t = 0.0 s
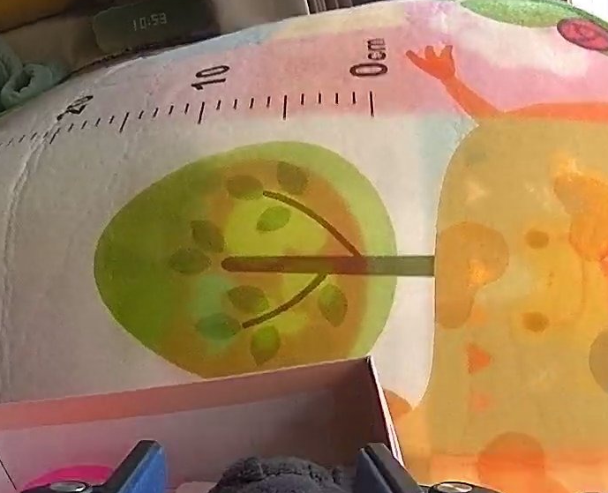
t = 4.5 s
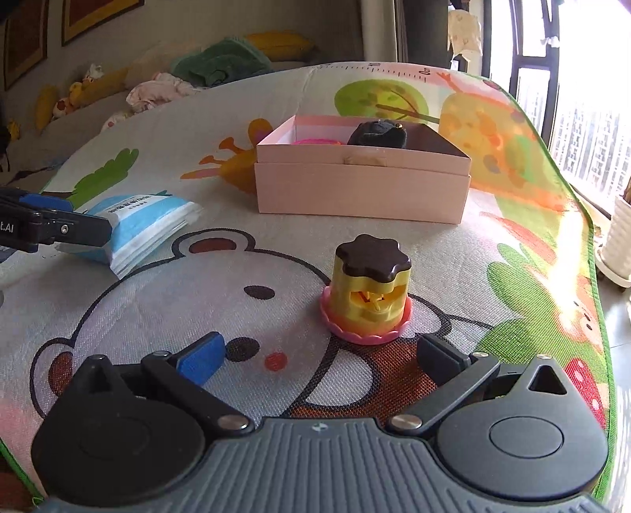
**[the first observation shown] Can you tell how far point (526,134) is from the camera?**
37 cm

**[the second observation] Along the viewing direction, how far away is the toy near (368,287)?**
15 cm

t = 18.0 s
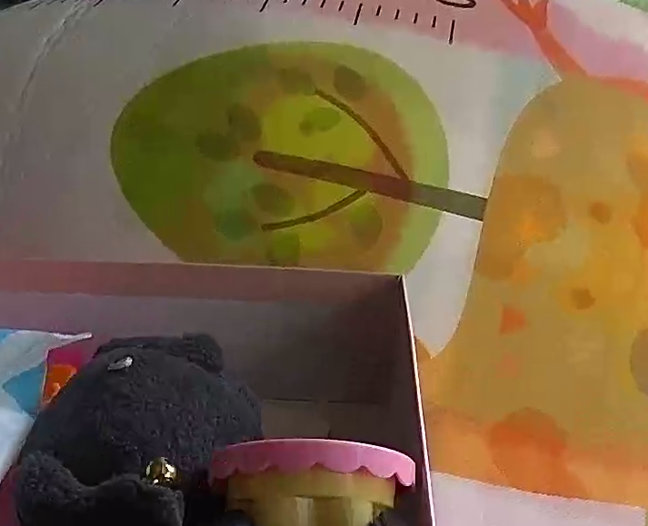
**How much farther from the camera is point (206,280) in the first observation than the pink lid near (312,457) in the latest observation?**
24 cm

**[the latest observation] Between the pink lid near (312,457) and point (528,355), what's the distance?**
22 cm

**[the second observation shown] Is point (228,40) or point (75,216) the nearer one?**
point (75,216)

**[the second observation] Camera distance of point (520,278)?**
21 cm

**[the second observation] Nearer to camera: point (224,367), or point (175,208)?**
point (224,367)

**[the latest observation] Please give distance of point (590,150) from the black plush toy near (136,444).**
27 cm

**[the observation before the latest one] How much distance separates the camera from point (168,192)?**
34 cm

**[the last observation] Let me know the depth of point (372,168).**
33 cm

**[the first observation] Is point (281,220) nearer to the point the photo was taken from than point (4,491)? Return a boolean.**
false

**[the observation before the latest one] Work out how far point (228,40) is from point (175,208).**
105 cm

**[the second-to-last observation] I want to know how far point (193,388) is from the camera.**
7 cm

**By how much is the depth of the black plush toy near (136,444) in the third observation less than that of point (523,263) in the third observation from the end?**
19 cm

